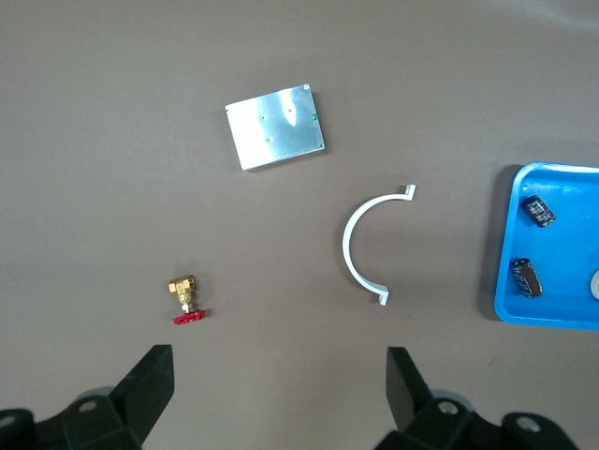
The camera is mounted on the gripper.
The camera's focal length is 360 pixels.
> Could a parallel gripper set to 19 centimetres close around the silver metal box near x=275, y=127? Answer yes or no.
yes
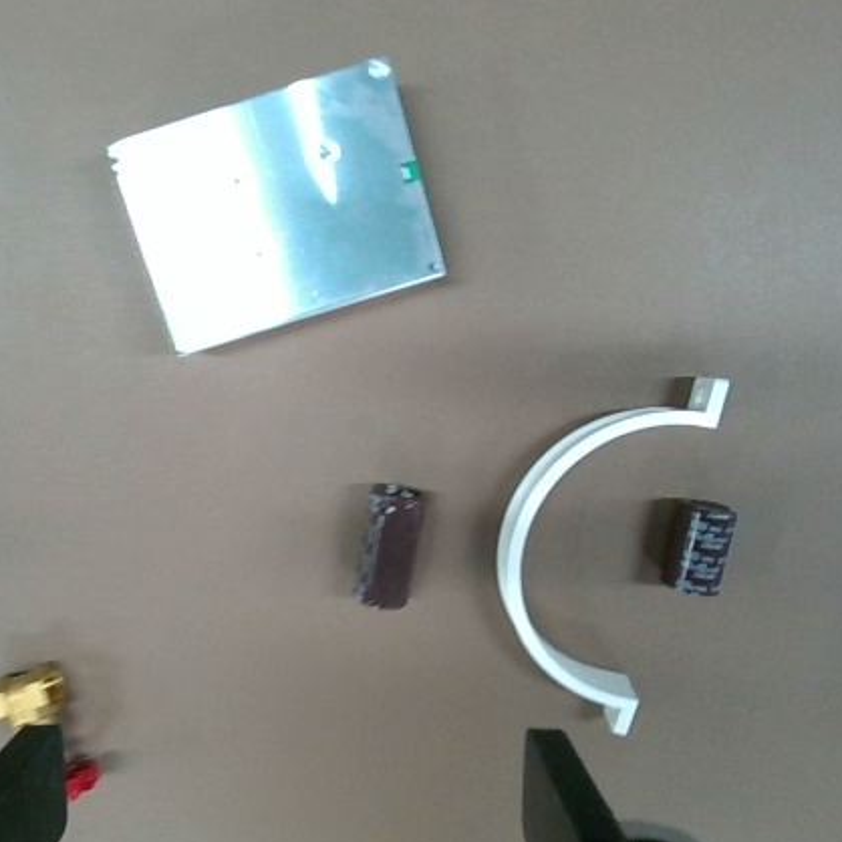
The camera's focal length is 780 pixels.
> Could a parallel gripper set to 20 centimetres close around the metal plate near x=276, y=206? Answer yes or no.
yes
